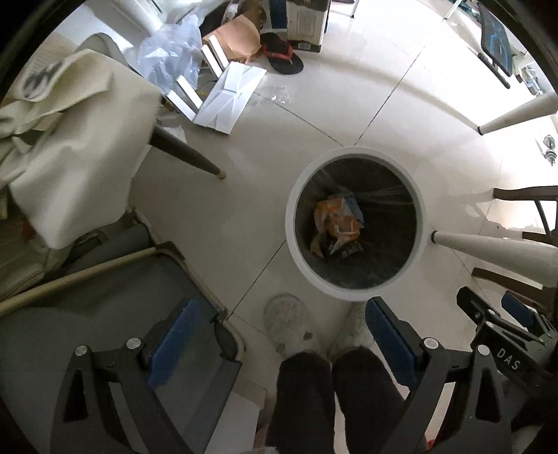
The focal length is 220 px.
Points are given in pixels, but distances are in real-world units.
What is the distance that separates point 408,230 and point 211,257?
518mm

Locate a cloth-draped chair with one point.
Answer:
(77, 140)

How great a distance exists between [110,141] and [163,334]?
0.210 metres

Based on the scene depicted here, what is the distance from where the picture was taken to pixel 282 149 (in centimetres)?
57.8

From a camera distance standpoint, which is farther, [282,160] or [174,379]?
[282,160]

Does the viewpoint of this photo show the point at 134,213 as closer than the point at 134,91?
No

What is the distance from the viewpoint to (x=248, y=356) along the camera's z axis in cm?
63.1

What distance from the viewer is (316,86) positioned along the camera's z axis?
0.555 m

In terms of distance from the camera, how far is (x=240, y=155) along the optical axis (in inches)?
22.93

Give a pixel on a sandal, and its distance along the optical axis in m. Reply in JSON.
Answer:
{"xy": [283, 56], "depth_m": 0.515}

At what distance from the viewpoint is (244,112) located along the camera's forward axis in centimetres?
57.0

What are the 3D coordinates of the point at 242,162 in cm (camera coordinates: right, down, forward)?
(-11.3, -21.5, 58.4)

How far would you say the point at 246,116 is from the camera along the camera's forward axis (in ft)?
1.872

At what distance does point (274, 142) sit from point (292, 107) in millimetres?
133

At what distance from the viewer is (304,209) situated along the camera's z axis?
0.397 m

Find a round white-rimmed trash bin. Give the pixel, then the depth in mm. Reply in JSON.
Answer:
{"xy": [291, 224], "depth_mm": 328}

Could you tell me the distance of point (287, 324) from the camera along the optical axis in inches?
21.36

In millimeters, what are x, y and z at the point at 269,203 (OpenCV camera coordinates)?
(-34, -95, 591)

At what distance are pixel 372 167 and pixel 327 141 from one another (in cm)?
27.1

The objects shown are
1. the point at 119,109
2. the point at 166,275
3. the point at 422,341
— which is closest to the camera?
the point at 422,341
